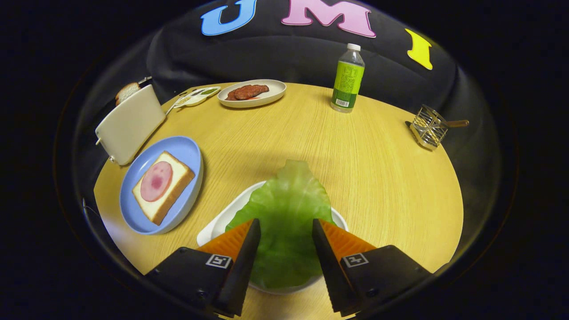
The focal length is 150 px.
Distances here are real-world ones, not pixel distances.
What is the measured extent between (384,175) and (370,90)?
0.472m

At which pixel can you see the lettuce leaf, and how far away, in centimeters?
(284, 222), 14.4 centimeters

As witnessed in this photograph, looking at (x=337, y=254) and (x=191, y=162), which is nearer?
(x=337, y=254)

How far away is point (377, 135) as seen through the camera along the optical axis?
0.268m

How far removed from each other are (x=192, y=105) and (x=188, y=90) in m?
0.341

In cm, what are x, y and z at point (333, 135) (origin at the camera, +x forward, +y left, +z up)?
(26.5, -8.7, 6.8)

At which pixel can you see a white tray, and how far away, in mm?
(213, 226), 141 mm

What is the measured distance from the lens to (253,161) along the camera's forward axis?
22.7 centimetres

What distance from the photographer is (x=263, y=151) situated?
0.241m

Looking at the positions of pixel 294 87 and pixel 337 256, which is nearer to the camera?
pixel 337 256

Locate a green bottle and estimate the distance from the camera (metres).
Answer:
[347, 80], 0.246 metres

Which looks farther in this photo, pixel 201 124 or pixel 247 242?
pixel 201 124

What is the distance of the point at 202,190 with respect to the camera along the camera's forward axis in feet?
0.631

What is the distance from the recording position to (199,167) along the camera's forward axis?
18.1 cm

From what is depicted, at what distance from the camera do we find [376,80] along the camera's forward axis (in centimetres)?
39.3

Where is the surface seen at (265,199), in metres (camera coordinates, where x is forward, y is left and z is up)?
(0.161, 0.026, -0.044)

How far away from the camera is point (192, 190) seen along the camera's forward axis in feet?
0.505

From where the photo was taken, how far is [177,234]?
142 mm

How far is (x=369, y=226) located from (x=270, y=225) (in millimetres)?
126

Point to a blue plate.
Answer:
[186,150]

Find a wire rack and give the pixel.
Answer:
[429, 127]

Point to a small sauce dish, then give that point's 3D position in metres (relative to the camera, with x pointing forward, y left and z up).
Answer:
(198, 96), at (0.402, 0.332, 0.293)

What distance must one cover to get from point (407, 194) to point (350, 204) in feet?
0.375
